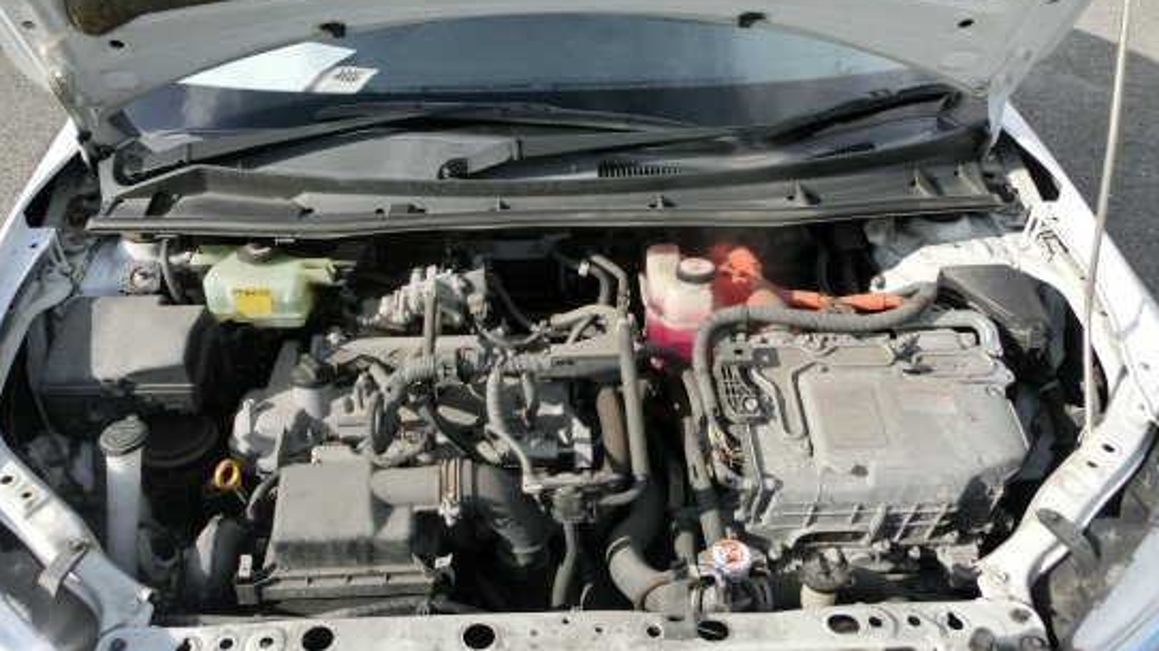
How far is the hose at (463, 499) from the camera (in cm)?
104.0
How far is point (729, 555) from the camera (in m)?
0.91
